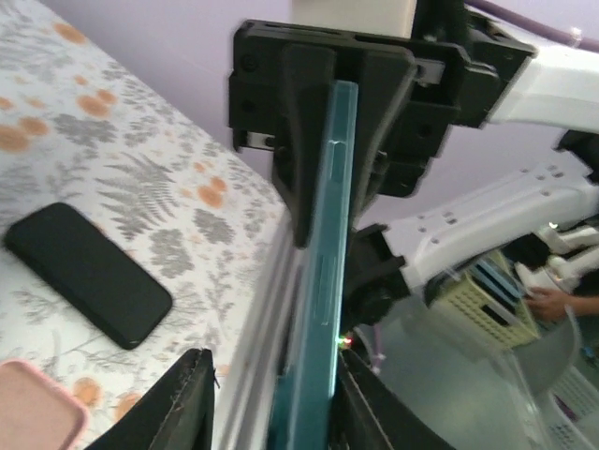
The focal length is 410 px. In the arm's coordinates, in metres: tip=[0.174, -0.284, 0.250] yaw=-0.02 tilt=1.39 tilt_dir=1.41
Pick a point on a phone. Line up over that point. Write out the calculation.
Phone: at (53, 239)
Going straight down, the gripper lands at: (271, 370)
Gap right in the image: about -0.072 m
Gap up in the image: about 0.218 m
Image right, in the arm's axes = (cos(yaw), sin(yaw)) = (cos(-0.02), sin(-0.02)) = (1.000, -0.020)
Image up, in the arm's axes = (-sin(yaw), cos(yaw)) = (0.020, 1.000)
Move = gap right * image right + gap up * image up = -0.072 * (1.000, -0.020) + 0.218 * (0.020, 1.000) = (-0.068, 0.219) m
New position = tip + move = (0.174, -0.284) + (-0.068, 0.219) = (0.106, -0.065) m
Length of the move = sqrt((-0.068)^2 + 0.219^2) = 0.229 m
Lined up before the move (within 0.02 m)? 0.229 >= 0.02, so no
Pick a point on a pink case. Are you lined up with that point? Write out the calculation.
Pink case: at (15, 412)
Going straight down, the gripper lands at: (271, 370)
Gap right in the image: about -0.037 m
Gap up in the image: about 0.078 m (as if seen from straight overhead; perspective puts the point's pixel below the landing spot)
Image right, in the arm's axes = (cos(yaw), sin(yaw)) = (cos(-0.02), sin(-0.02)) = (1.000, -0.020)
Image up, in the arm's axes = (-sin(yaw), cos(yaw)) = (0.020, 1.000)
Move = gap right * image right + gap up * image up = -0.037 * (1.000, -0.020) + 0.078 * (0.020, 1.000) = (-0.035, 0.079) m
New position = tip + move = (0.174, -0.284) + (-0.035, 0.079) = (0.139, -0.205) m
Length of the move = sqrt((-0.035)^2 + 0.079^2) = 0.086 m
Lined up (within 0.02 m)? 0.086 >= 0.02, so no
